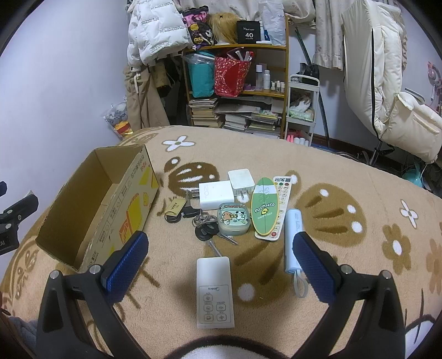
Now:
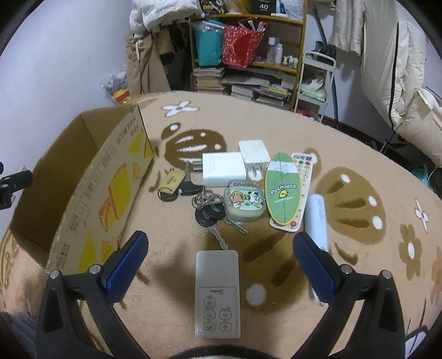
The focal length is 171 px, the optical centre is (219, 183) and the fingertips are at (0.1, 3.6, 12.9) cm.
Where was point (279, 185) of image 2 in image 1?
[261, 204]
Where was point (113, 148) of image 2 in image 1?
[128, 181]
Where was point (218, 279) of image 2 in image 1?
[214, 279]
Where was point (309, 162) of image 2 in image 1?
[288, 183]
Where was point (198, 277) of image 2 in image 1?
[198, 278]
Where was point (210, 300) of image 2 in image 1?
[208, 296]
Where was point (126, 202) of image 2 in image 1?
[138, 223]
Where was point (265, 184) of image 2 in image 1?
[251, 205]
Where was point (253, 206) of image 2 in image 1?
[240, 222]
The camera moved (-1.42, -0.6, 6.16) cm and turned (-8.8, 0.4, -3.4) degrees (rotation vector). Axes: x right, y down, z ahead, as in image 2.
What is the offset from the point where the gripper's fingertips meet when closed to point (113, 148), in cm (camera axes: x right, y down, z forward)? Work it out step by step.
Match in image 1: (128, 181)
Lens distortion: too large to triangulate
Depth ≈ 17.1 cm
Right of the camera ≈ -12.7 cm
Down from the camera ≈ -4.2 cm
From the fingertips = (right, down, depth) − fingertips = (-12.7, -4.2, 17.1) − (0.1, 3.6, 12.9) = (-12.8, -7.8, 4.2) cm
Between the fingers? no
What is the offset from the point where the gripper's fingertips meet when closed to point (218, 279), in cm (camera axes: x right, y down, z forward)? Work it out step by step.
Match in image 1: (214, 279)
Lens distortion: significant, but it mostly cancels in the depth
With the camera's turn undone = (214, 279) rotated by (8.8, -0.4, 3.4) degrees = (209, 247)
Shift in y = 247 − 279 = -32 px
Pixels from centre = 247 − 183 = 64 px
Depth = (focal length × move down − pixels from centre × move ahead) ÷ shift = (171 × (-0.6) − 64 × 6.16) ÷ (-32) = (-102.6 − 394.24) ÷ (-32) = -496.84 ÷ (-32) = 15.5 cm
Right of the camera ≈ -0.1 cm
Down from the camera ≈ 9.8 cm
From the fingertips = (right, down, depth) − fingertips = (-0.1, 9.8, 15.5) − (0.1, 3.6, 12.9) = (-0.2, 6.2, 2.6) cm
Between the fingers? no
